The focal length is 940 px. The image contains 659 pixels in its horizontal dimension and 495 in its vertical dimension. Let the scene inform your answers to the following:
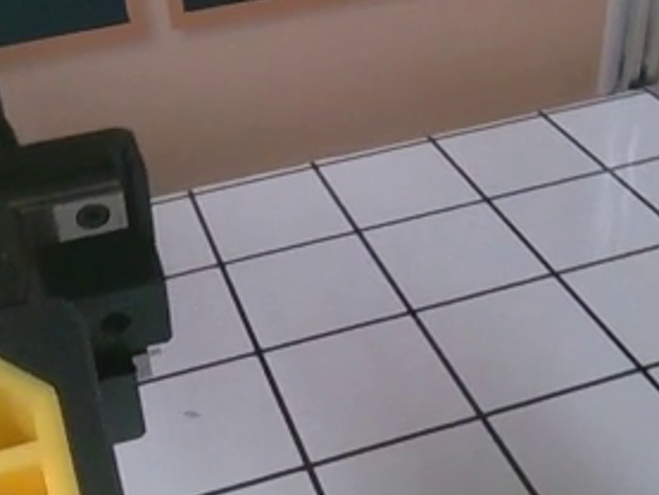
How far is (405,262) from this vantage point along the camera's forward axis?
63.7 cm

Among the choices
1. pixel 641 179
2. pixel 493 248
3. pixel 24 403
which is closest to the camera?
pixel 24 403

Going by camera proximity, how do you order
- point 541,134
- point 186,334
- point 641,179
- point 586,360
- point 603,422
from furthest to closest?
1. point 541,134
2. point 641,179
3. point 186,334
4. point 586,360
5. point 603,422

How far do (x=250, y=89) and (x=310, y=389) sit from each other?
1.070 feet

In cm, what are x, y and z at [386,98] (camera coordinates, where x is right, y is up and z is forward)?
(4.9, 12.7, 82.9)

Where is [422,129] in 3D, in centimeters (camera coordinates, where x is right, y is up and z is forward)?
(8.2, 10.4, 85.4)

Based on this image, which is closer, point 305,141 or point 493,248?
point 493,248

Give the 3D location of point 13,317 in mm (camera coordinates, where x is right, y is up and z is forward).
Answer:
(-48, -11, 140)

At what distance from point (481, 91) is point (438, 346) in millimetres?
360

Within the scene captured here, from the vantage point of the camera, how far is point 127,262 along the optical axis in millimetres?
174

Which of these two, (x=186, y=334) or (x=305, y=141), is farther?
(x=305, y=141)

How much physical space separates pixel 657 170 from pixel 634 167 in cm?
1.7

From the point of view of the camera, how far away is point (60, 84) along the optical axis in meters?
0.731

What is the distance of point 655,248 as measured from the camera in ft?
2.081

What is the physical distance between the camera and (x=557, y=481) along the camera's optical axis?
473 mm

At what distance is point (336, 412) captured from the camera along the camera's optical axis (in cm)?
52.3

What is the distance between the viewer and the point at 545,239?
25.59 inches

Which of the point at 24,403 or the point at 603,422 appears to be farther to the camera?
the point at 603,422

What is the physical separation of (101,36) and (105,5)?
0.023m

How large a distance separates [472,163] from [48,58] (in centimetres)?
33.4

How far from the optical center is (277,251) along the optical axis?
0.659 m

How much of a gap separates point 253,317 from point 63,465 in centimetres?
46.9

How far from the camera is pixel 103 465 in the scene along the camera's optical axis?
13.2cm
